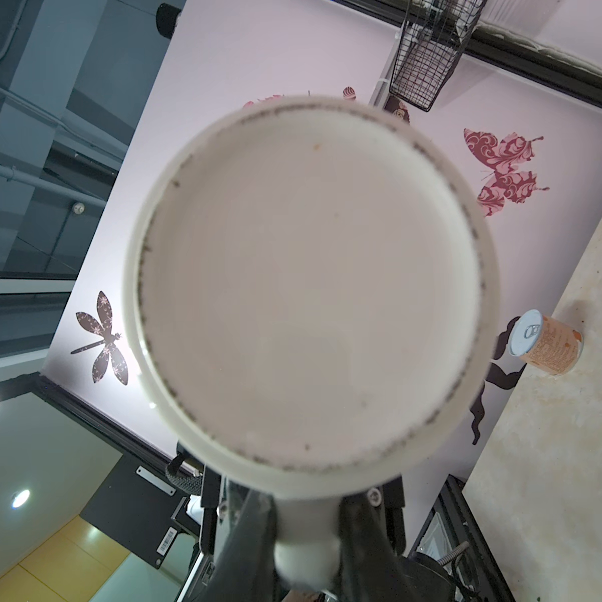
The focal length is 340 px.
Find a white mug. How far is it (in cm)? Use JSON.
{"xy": [308, 211], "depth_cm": 7.1}
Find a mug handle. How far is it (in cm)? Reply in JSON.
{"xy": [308, 528], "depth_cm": 7.5}
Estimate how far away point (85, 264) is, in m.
0.807
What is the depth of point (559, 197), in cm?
64.4
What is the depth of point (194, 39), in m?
0.753
